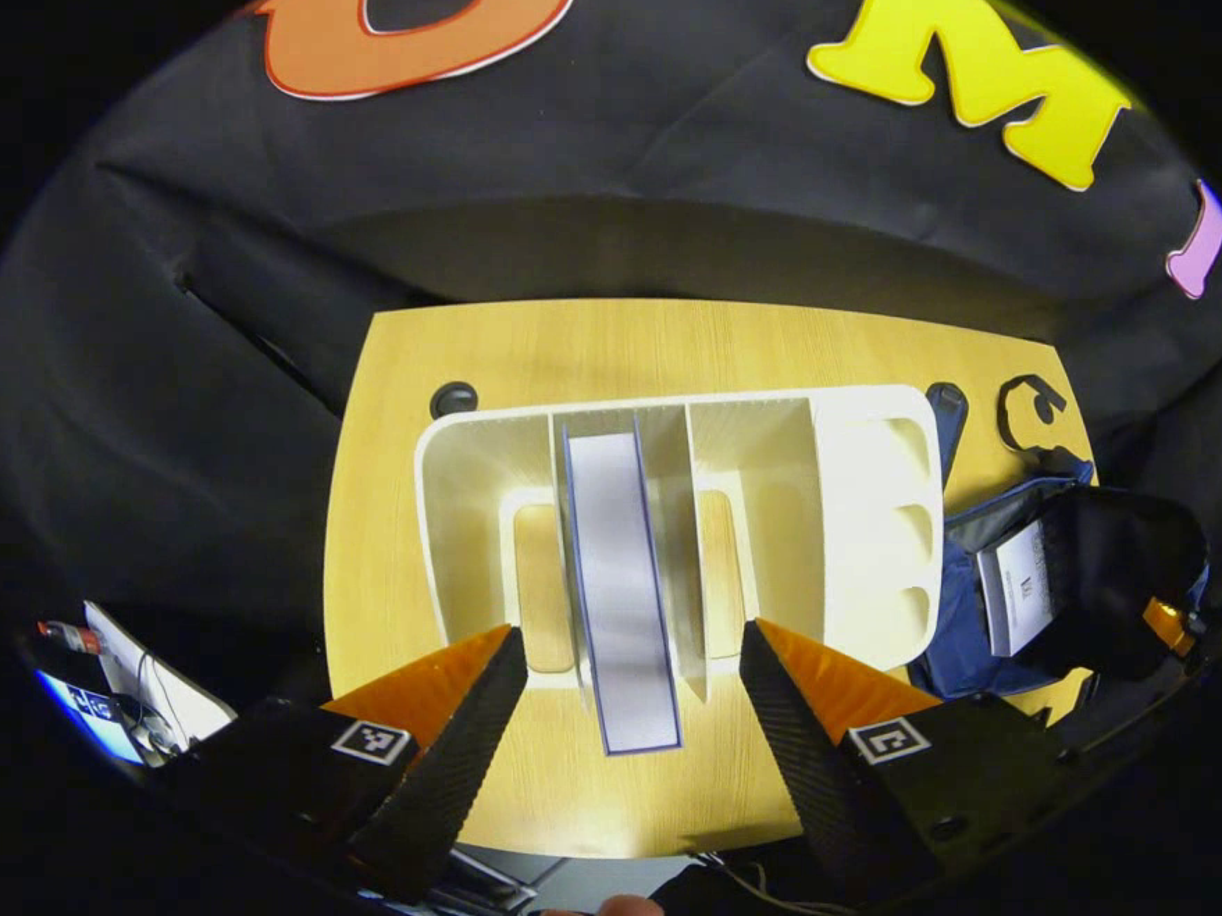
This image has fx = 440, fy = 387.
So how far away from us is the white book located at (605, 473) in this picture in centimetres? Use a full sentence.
The depth at the white book located at (605, 473) is 17.6 cm.
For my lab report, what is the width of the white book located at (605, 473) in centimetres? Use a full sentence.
The white book located at (605, 473) is roughly 3.1 cm across.
